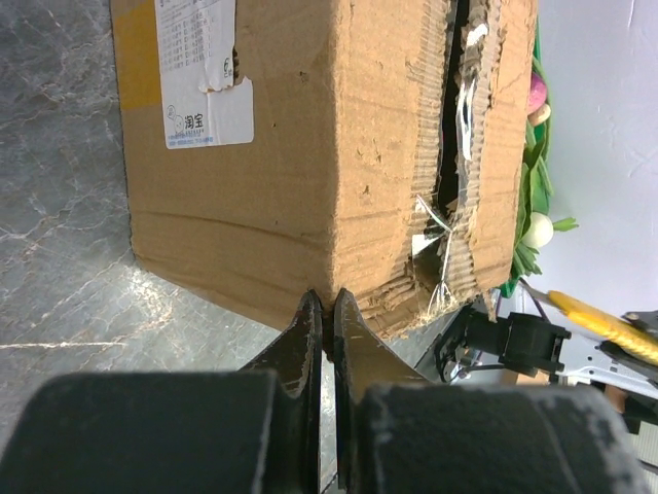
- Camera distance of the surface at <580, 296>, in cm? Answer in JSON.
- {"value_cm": 84.3}
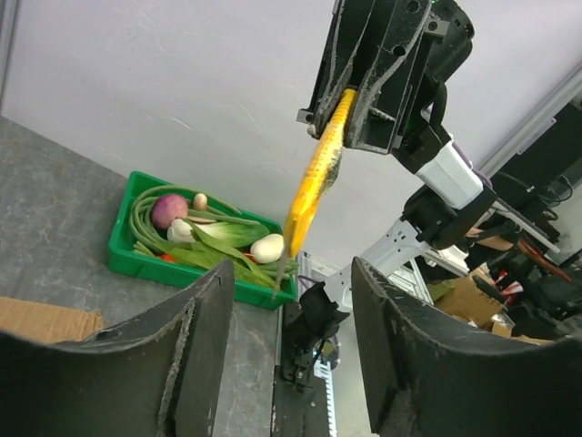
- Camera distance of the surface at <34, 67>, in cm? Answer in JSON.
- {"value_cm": 72.6}
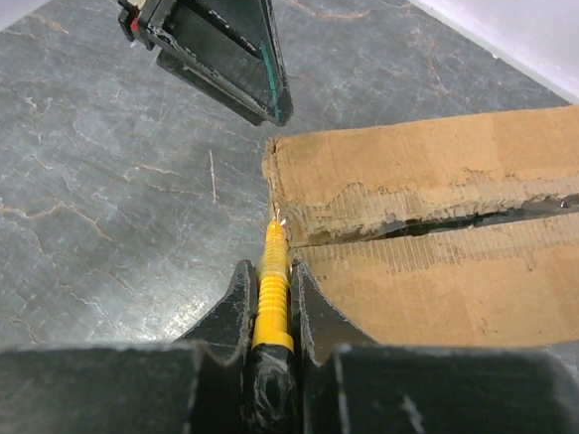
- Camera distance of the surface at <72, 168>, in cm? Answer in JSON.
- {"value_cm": 44.4}
